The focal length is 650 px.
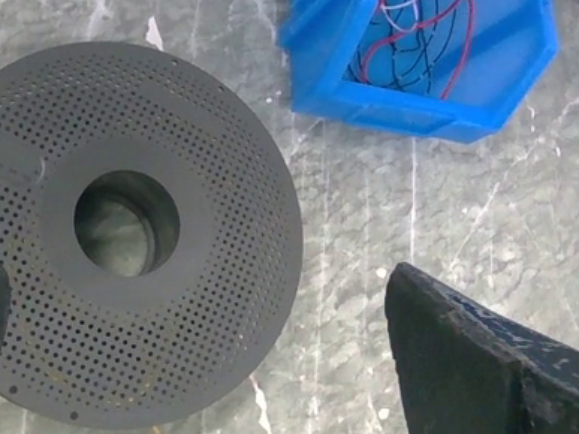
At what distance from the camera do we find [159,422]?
307 mm

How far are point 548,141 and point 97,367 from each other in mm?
446

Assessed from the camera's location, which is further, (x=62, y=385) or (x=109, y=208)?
(x=109, y=208)

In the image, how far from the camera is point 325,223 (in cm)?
45.7

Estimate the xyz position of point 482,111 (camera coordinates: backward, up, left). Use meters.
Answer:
(-0.472, 0.075, -0.135)

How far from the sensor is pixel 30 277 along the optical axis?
293 millimetres

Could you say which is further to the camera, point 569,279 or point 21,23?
point 569,279

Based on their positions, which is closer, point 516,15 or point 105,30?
point 105,30

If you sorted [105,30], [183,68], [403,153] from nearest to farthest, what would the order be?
1. [183,68]
2. [105,30]
3. [403,153]

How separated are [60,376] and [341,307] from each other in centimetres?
21.1

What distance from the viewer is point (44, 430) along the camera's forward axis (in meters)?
0.341

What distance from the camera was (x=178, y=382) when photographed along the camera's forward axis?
0.316 meters

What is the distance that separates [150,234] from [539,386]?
1.071 ft

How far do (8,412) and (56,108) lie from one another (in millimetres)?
164

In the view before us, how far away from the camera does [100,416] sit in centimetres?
29.5

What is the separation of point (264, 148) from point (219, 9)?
145mm

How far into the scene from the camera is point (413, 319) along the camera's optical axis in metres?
0.130

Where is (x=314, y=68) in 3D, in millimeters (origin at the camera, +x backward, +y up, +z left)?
(-426, 98, -15)

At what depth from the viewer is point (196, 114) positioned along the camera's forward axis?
0.352m

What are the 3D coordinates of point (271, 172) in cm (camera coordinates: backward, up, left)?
(-36.8, 2.5, 1.1)

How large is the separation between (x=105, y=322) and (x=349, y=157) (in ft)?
0.778

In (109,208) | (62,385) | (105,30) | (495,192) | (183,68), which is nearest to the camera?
(62,385)

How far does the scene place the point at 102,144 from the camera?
32.3 centimetres
